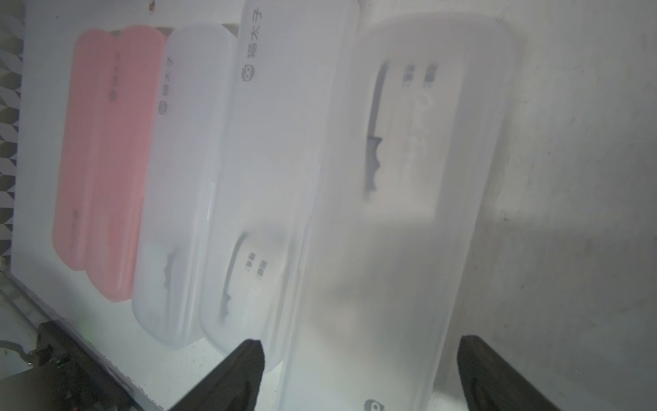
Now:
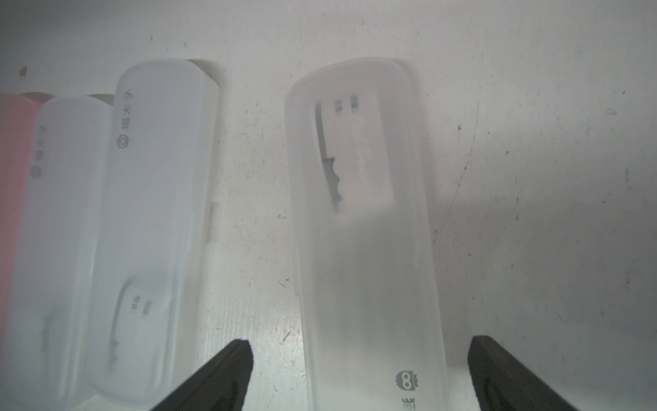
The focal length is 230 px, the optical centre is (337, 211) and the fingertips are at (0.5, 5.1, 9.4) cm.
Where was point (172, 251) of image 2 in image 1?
[292, 211]
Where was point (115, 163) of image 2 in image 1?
[238, 99]
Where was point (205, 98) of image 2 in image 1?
[347, 25]
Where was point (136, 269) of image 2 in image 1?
[252, 224]
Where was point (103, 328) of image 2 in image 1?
[217, 279]
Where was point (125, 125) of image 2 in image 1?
[252, 52]
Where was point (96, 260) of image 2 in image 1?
[213, 205]
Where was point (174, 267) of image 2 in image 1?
[292, 231]
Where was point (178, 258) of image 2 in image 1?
[298, 220]
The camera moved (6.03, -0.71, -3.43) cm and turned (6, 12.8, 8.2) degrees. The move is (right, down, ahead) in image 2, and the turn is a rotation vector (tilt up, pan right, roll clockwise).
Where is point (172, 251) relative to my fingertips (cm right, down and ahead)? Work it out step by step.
Same point in image 1: (292, 211)
Lens distortion: small
With the camera's turn undone = (292, 211) rotated by (-6, -12.8, -8.2) degrees = (237, 247)
Parallax in x = 237 - 172 = 65 px
Pixels from centre = 237 - 337 = -100 px
Depth = (focal length × move right - pixels from centre × move ahead) / parallax = (230 × 6.03 - (-100) × (-3.43)) / 65 = (1386.9 - 343) / 65 = 1043.9 / 65 = 16.1 cm
Right of the camera ≈ -11.6 cm
Down from the camera ≈ 2.6 cm
Offset = (right, down, depth) - fingertips = (-11.6, 2.6, 16.1) - (0.5, 5.1, 9.4) = (-12.1, -2.5, 6.7) cm
Would closing now pinch that exact spot? no
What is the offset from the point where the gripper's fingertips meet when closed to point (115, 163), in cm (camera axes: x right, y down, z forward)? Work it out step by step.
Same point in image 1: (238, 99)
Lens distortion: small
With the camera's turn undone = (238, 99) rotated by (-6, -12.8, -8.2) degrees = (160, 134)
Parallax in x = 160 - 115 = 45 px
Pixels from centre = 160 - 337 = -177 px
Depth = (focal length × move right - pixels from centre × move ahead) / parallax = (230 × 6.03 - (-177) × (-3.43)) / 45 = (1386.9 - 607.11) / 45 = 779.79 / 45 = 17.3 cm
Right of the camera ≈ -16.8 cm
Down from the camera ≈ -3.4 cm
Offset = (right, down, depth) - fingertips = (-16.8, -3.4, 17.3) - (0.5, 5.1, 9.4) = (-17.3, -8.5, 7.9) cm
Would closing now pinch that exact spot? no
